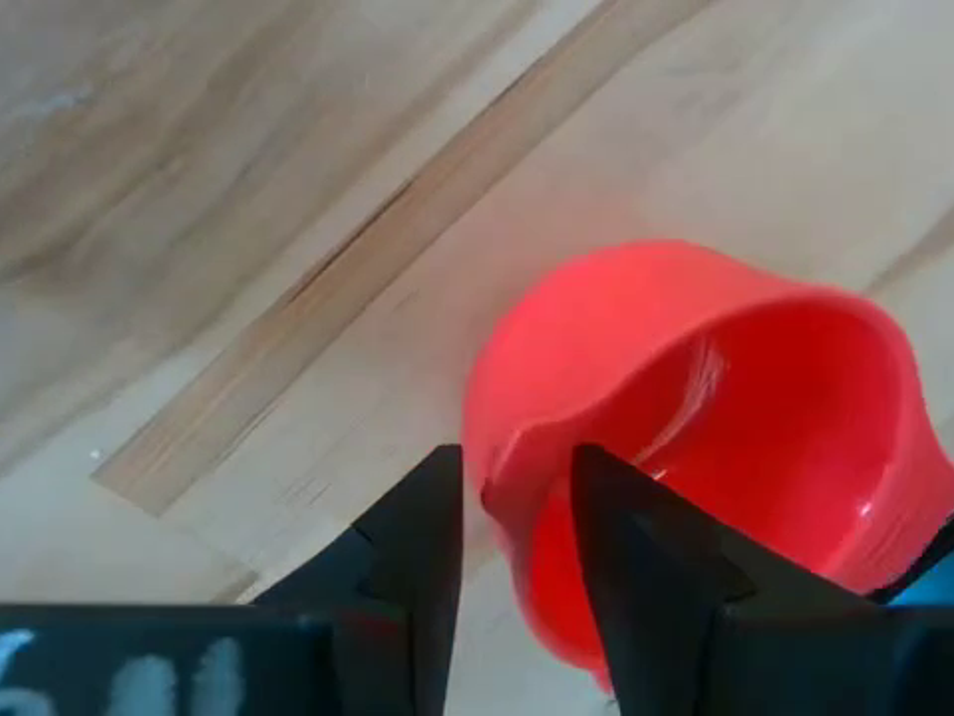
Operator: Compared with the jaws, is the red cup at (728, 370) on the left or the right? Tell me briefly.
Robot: In this image, the red cup at (728, 370) sits on the gripper's right.
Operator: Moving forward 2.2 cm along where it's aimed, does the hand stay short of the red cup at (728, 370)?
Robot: yes
